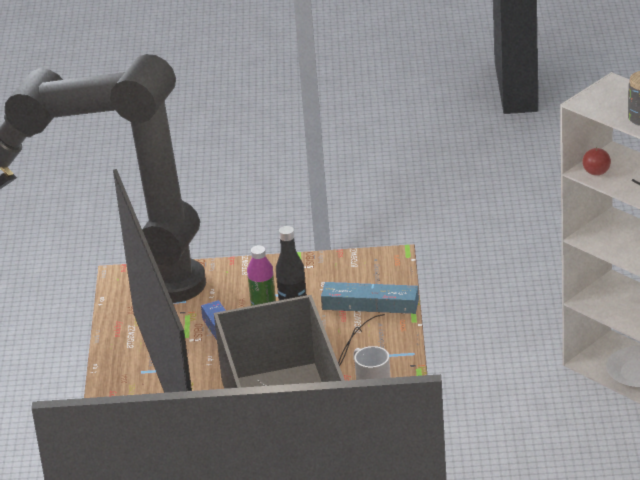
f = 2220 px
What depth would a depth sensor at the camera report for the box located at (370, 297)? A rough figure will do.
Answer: 4.7 m.
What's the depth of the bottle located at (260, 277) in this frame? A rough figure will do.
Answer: 4.6 m.
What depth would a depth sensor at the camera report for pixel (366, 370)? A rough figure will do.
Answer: 4.4 m.
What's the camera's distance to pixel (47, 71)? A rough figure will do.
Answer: 4.7 m.
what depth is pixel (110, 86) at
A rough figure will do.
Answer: 4.5 m.
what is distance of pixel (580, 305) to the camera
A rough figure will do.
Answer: 5.7 m.
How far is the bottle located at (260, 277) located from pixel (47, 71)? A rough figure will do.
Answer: 0.6 m.
